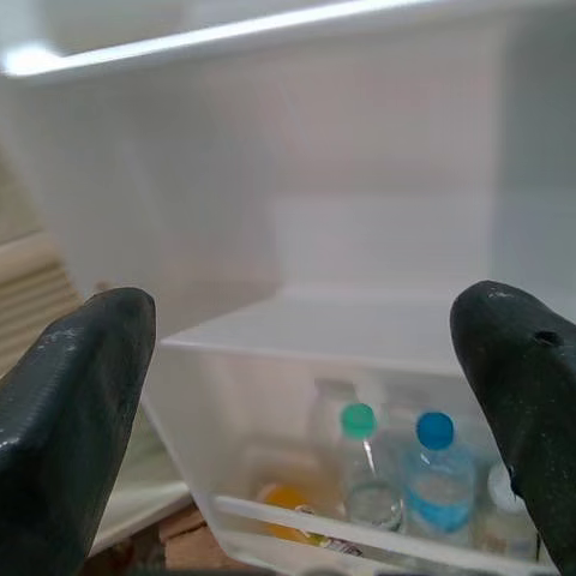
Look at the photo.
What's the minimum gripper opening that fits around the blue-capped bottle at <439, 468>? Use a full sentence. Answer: Width-wise, the blue-capped bottle at <439, 468> comes in at 6.2 centimetres.
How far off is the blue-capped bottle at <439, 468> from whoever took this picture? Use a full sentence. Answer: From where the picture was taken, the blue-capped bottle at <439, 468> is about 43.3 centimetres away.
